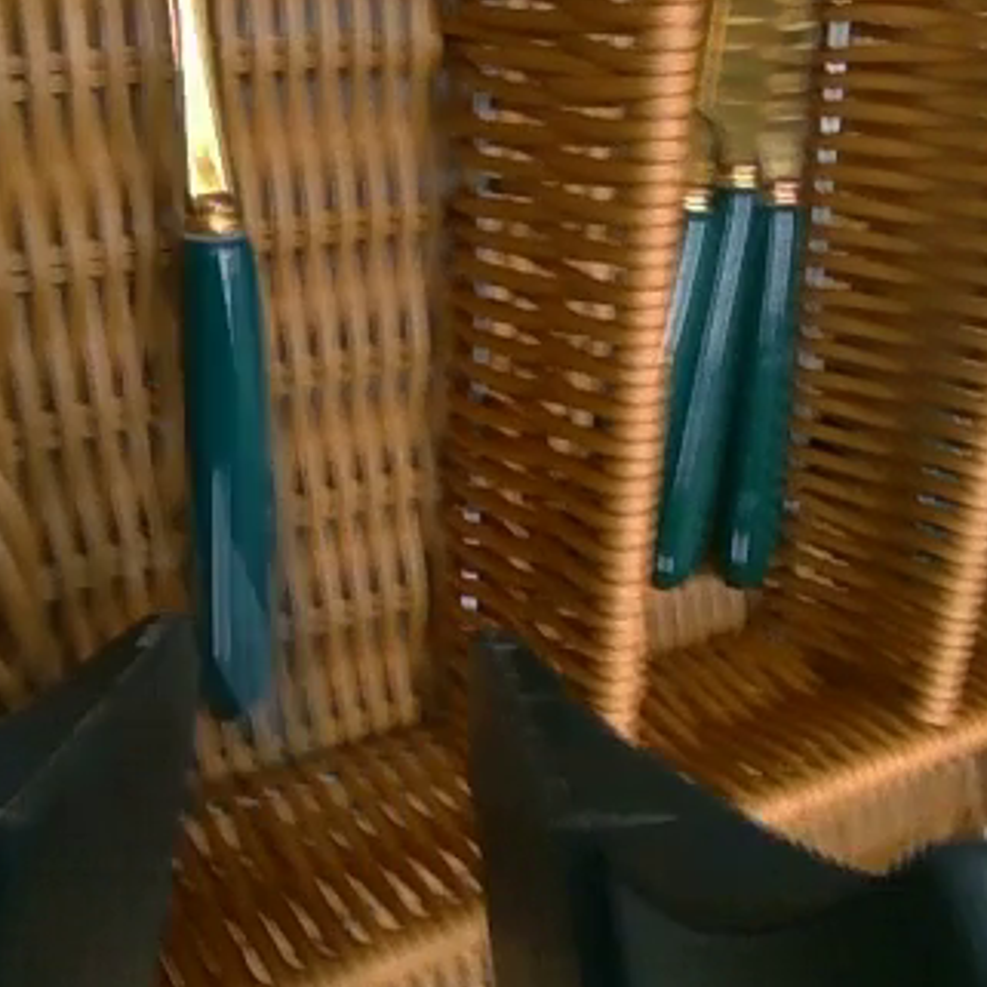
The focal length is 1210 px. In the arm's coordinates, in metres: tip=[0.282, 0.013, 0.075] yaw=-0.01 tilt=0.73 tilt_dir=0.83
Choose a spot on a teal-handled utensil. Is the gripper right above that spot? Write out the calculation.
Teal-handled utensil: pixel (219, 471)
Where the gripper would land: (150, 506)
Error right in the image ~ 0.009 m
Error up in the image ~ 0.008 m
Image right, in the arm's axes = (cos(yaw), sin(yaw)) = (cos(-0.01), sin(-0.01)) = (1.000, -0.010)
Image up, in the arm's axes = (-sin(yaw), cos(yaw)) = (0.010, 1.000)
Move = error right * image right + error up * image up = 0.009 * (1.000, -0.010) + 0.008 * (0.010, 1.000) = (0.009, 0.008) m
Goal = tip + move = (0.282, 0.013) + (0.009, 0.008) = (0.291, 0.021) m
Distance to move = sqrt(0.009**2 + 0.008**2) = 0.012 m
Lined up (within 0.02 m)? 0.012 < 0.02, so yes
